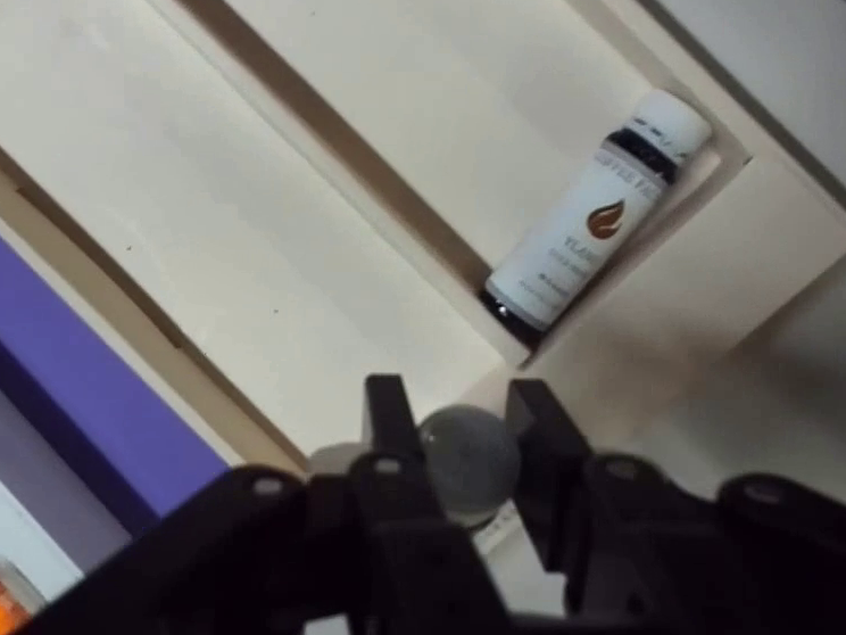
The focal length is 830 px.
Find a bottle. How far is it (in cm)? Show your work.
Location: (571, 242)
Edge pixels: (503, 322), (687, 105)
Size in the image = √((687 − 503)² + (322 − 105)²) = 285 px
Actual size ≈ 8.0 cm
Depth = focal length × actual size ÷ size in the image = 830 × 8.0 ÷ 285 = 23.3 cm
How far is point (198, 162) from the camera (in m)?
0.283
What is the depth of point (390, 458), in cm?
12.9
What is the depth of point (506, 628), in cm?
8.6
